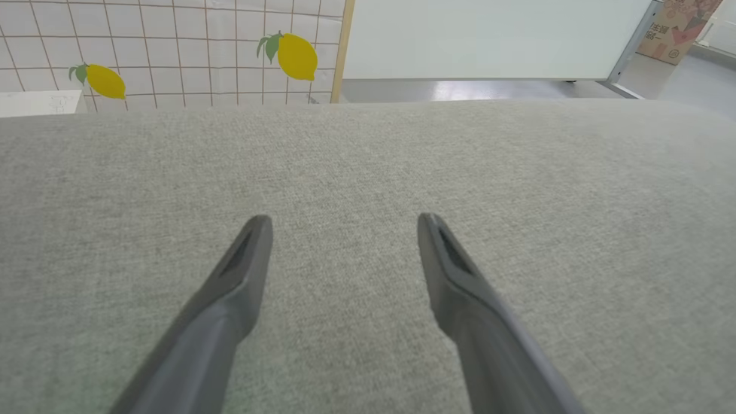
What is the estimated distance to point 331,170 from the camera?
0.555ft

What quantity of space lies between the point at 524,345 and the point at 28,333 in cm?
11.5

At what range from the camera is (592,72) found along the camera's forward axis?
139.4 centimetres

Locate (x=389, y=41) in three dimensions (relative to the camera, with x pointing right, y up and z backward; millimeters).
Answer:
(55, 435, -960)

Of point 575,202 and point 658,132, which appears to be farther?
point 658,132

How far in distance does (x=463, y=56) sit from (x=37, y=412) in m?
1.191

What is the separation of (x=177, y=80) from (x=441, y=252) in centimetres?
69.3

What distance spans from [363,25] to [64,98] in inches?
26.08

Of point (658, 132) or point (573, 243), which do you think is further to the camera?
point (658, 132)

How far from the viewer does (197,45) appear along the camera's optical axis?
23.83 inches

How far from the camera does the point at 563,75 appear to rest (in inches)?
52.81

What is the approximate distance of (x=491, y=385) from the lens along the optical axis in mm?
66

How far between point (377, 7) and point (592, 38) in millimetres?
831

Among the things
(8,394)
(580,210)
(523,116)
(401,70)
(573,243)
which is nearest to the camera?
(8,394)

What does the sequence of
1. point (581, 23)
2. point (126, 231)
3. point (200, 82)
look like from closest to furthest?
point (126, 231)
point (200, 82)
point (581, 23)

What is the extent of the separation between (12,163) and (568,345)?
212mm

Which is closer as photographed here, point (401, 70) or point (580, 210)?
point (580, 210)

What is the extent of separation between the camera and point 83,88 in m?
0.567

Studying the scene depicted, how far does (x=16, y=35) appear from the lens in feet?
1.573

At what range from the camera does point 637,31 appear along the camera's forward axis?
1325 mm

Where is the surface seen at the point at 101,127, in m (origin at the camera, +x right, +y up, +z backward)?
(-0.128, 0.039, -0.162)

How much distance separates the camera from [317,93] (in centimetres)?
77.1

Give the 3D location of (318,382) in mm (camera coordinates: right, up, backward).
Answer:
(-12, -44, -91)
